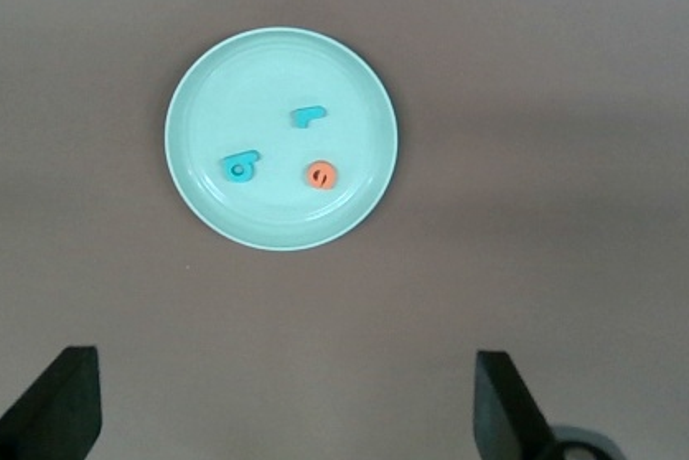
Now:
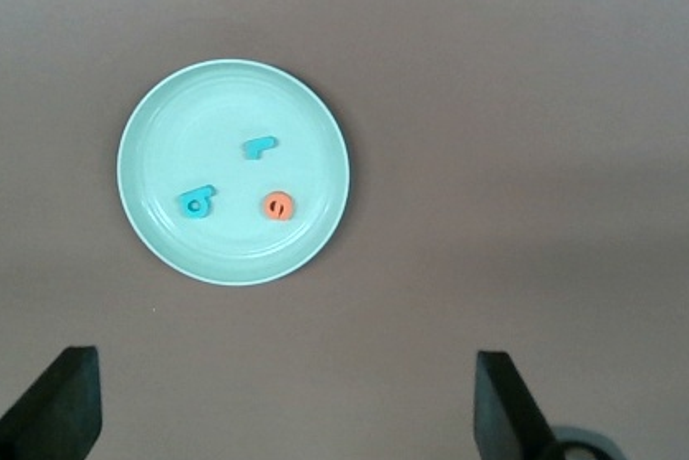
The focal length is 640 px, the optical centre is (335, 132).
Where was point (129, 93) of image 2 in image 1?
[178, 51]
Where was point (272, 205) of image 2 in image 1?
[316, 174]
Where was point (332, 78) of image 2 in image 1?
[386, 52]
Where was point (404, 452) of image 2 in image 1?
[419, 412]
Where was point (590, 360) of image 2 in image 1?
[604, 337]
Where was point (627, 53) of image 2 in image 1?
[678, 49]
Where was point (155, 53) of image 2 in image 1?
[208, 13]
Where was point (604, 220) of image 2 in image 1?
[634, 208]
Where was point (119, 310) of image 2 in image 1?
[153, 266]
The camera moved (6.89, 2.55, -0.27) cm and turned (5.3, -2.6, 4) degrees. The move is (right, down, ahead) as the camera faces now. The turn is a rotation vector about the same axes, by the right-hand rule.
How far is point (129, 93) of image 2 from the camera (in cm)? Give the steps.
Same point in image 1: (178, 51)
Lens distortion: small
With the camera's turn undone = (178, 51) rotated by (-5.3, 2.6, -4) degrees = (206, 121)
Parallax in x = 206 - 129 = 77 px
Pixels from centre = 206 - 335 = -129 px
Depth = (focal length * move right - pixels from centre * move ahead) / parallax = (640 * 6.89 - (-129) * (-0.27)) / 77 = (4409.6 - 34.83) / 77 = 4374.77 / 77 = 56.8 cm
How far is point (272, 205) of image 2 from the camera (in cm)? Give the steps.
Same point in image 1: (316, 174)
Lens distortion: small
With the camera's turn undone = (316, 174) rotated by (-5.3, 2.6, -4) degrees = (350, 234)
Parallax in x = 350 - 272 = 78 px
Pixels from centre = 350 - 335 = 15 px
Depth = (focal length * move right - pixels from centre * move ahead) / parallax = (640 * 6.89 - 15 * (-0.27)) / 78 = (4409.6 - (-4.05)) / 78 = 4413.65 / 78 = 56.6 cm
